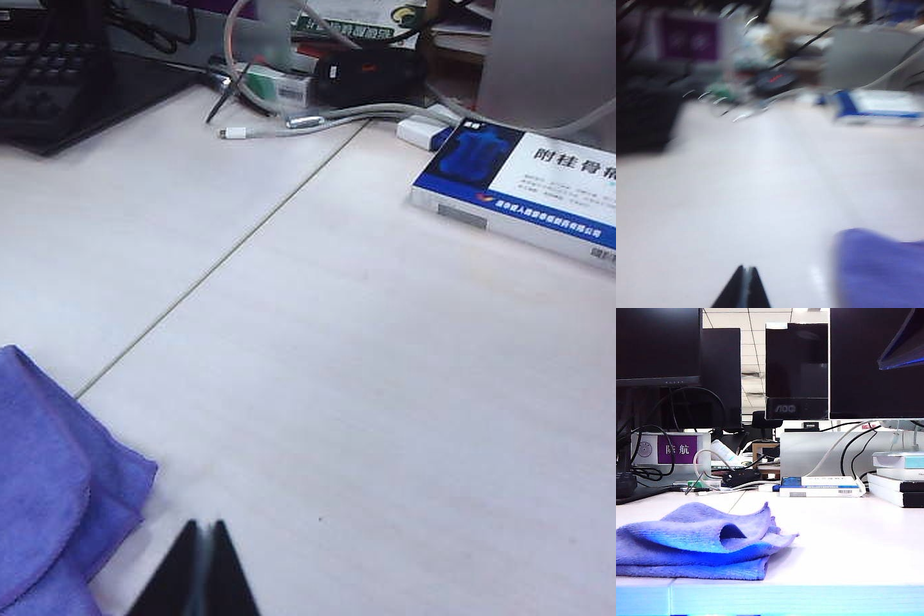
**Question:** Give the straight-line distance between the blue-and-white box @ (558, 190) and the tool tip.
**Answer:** 45 cm.

